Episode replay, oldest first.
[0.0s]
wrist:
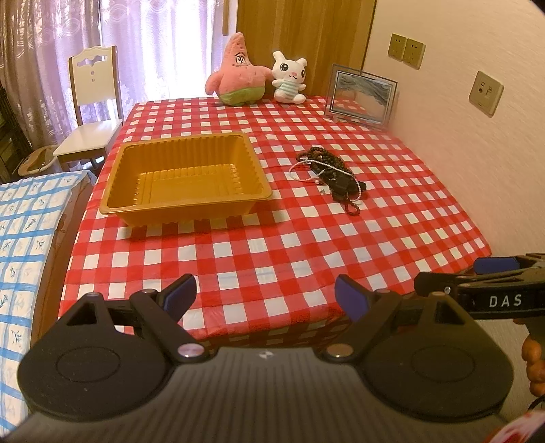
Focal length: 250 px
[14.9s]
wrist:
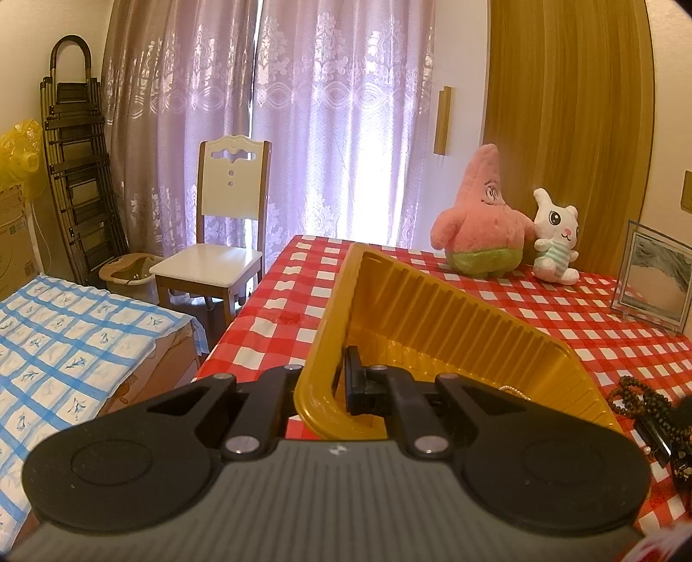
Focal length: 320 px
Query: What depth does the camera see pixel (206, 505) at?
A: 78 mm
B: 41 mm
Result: B
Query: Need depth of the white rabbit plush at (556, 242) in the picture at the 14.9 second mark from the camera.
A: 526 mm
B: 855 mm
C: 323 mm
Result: A
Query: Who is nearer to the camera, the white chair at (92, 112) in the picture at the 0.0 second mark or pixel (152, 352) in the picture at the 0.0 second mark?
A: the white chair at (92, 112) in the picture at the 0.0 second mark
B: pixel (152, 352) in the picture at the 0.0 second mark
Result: B
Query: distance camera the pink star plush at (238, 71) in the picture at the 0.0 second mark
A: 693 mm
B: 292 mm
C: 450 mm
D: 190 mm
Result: A
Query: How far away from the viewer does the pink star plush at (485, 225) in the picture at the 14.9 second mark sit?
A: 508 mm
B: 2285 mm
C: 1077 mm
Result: A
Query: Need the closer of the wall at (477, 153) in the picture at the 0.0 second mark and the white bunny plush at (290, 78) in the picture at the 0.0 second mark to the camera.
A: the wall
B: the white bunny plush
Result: A
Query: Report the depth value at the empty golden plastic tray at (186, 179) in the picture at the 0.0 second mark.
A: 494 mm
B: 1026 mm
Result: A
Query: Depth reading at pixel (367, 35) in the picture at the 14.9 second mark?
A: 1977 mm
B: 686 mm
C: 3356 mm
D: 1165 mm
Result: D
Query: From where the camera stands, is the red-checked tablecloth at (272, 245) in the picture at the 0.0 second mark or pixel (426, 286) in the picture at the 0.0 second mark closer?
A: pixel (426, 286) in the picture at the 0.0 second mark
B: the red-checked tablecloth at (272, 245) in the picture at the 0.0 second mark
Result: A
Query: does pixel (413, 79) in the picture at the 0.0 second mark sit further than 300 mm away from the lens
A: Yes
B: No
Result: A
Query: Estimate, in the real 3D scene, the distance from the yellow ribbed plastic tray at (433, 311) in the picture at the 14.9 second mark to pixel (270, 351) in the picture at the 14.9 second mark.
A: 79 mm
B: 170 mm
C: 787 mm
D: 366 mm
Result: B
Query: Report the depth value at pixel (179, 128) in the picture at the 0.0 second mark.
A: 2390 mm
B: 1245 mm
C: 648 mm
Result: C
